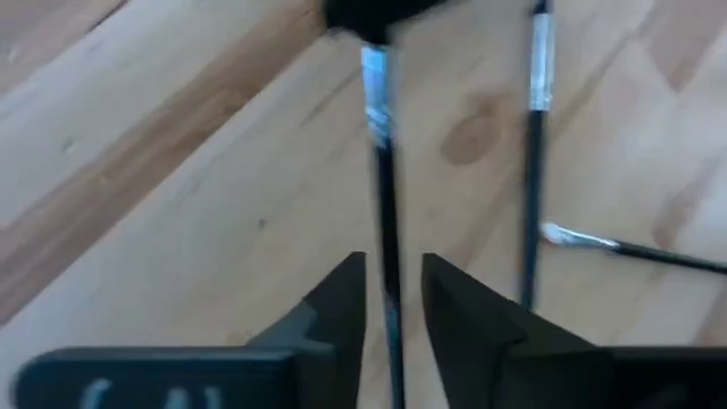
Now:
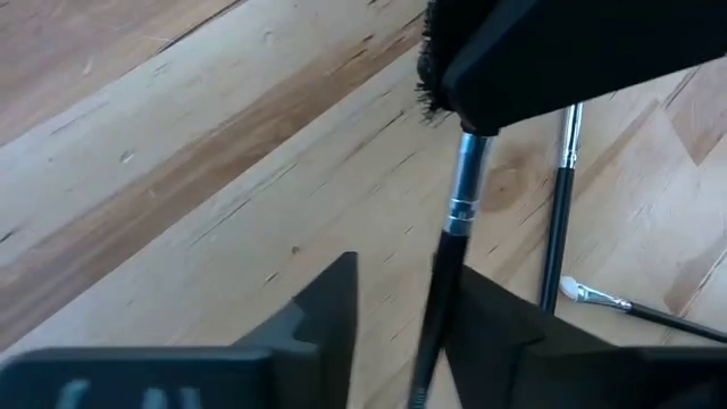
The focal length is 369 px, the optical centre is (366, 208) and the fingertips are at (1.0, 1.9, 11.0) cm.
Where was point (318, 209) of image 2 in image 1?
[281, 179]
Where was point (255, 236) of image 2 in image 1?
[217, 214]
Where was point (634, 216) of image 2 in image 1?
[615, 153]
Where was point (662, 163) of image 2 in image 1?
[641, 97]
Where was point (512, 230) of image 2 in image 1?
[488, 179]
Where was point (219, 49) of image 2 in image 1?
[154, 21]
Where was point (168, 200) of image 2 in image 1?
[124, 183]
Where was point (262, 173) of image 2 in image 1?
[217, 147]
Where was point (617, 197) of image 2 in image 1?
[596, 135]
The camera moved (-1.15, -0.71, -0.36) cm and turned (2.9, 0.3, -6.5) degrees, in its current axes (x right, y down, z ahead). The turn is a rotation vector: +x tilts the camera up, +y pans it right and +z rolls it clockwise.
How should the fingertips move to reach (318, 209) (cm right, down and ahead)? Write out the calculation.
Match in image 1: (281, 179)
Lens distortion: small
Without the rotation = (281, 179) rotated by (-2.9, -0.3, 6.5) degrees = (282, 188)
Shift in x = 282 − 318 = -36 px
Pixels from centre = 282 − 366 = -84 px
Depth = (focal length × move right − pixels from centre × move ahead) ÷ shift = (369 × (-1.15) − (-84) × (-0.36)) ÷ (-36) = (-424.35 − 30.24) ÷ (-36) = -454.59 ÷ (-36) = 12.6 cm
Right of the camera = (x − centre x) × depth ÷ focal length = (318 − 366) × 12.6 ÷ 369 = -1.6 cm
Down from the camera = (y − centre y) × depth ÷ focal length = (209 − 208) × 12.6 ÷ 369 = 0.0 cm
From the fingertips = (right, down, depth) − fingertips = (-1.6, 0.0, 12.6) − (1.0, 1.9, 11.0) = (-2.6, -1.9, 1.6) cm
Is that point where the fingertips would close? no
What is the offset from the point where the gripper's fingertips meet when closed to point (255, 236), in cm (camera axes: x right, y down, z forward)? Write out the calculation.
Match in image 1: (217, 214)
Lens distortion: small
Without the rotation = (217, 214) rotated by (-2.9, -0.3, 6.5) degrees = (214, 216)
Shift in x = 214 − 255 = -41 px
Pixels from centre = 214 − 366 = -152 px
Depth = (focal length × move right − pixels from centre × move ahead) ÷ shift = (369 × (-1.15) − (-152) × (-0.36)) ÷ (-41) = (-424.35 − 54.72) ÷ (-41) = -479.07 ÷ (-41) = 11.7 cm
Right of the camera = (x − centre x) × depth ÷ focal length = (255 − 366) × 11.7 ÷ 369 = -3.5 cm
Down from the camera = (y − centre y) × depth ÷ focal length = (236 − 208) × 11.7 ÷ 369 = 0.9 cm
From the fingertips = (right, down, depth) − fingertips = (-3.5, 0.9, 11.7) − (1.0, 1.9, 11.0) = (-4.5, -1.0, 0.7) cm
Is that point where the fingertips would close? maybe
